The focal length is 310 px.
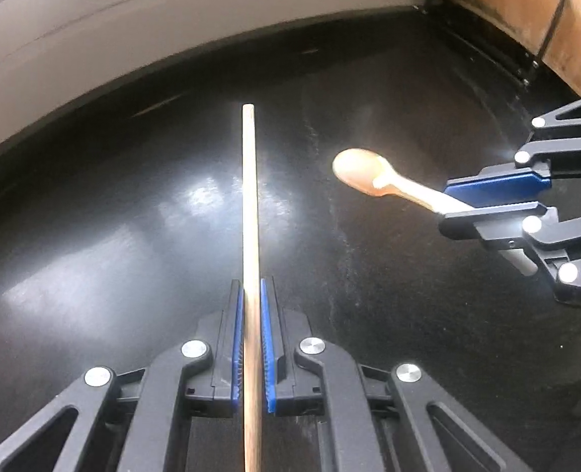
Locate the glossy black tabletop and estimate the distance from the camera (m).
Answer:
(95, 237), 0.195 m

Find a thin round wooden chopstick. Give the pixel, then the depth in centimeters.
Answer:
(250, 207), 13.8 centimeters

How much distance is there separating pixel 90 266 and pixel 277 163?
0.164 metres

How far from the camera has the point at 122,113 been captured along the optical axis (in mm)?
250

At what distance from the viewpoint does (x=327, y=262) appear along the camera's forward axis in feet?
0.672

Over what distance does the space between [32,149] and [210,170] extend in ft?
0.593

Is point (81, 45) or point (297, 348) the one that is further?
point (81, 45)

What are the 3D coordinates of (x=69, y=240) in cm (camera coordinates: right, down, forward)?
(-16.6, 0.7, 19.1)

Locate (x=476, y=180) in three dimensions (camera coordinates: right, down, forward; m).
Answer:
(0.093, -0.025, 0.132)

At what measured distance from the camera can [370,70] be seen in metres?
0.327

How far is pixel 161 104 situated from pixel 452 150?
0.971ft

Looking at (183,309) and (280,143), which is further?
(280,143)

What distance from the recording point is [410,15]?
0.390 meters

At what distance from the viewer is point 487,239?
0.118 metres

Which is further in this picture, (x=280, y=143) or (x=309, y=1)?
(x=309, y=1)

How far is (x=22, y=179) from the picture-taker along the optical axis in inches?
8.31

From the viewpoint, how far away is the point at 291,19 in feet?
0.984

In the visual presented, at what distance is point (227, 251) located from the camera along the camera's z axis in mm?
202

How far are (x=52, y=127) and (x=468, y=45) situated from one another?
0.577 m
